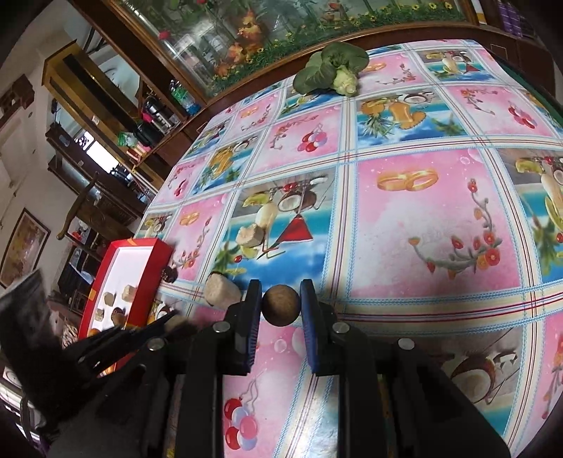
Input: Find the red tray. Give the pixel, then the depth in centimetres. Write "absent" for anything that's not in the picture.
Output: (x=155, y=261), 25.5 centimeters
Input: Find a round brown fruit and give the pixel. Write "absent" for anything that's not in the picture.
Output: (x=282, y=307)
